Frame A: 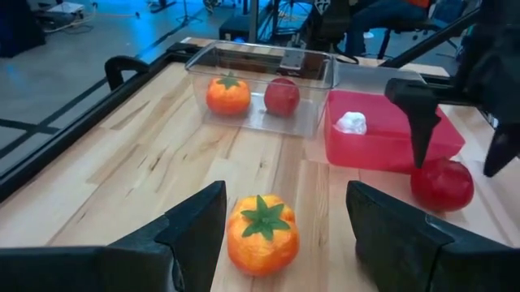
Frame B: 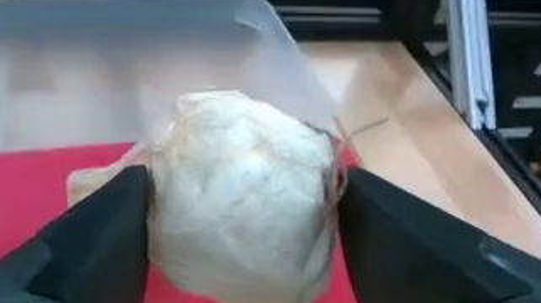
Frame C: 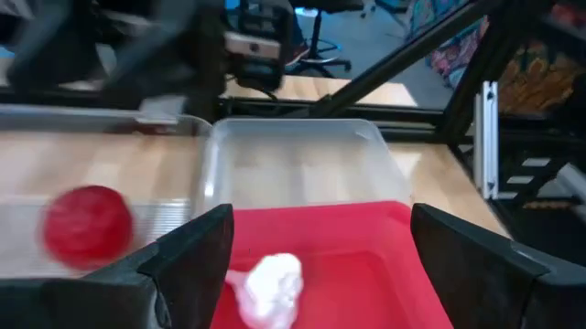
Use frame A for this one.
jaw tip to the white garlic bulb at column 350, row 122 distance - 32.9 cm.
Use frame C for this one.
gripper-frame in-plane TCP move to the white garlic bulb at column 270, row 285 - 2.8 cm to the left, then 9.5 cm down.
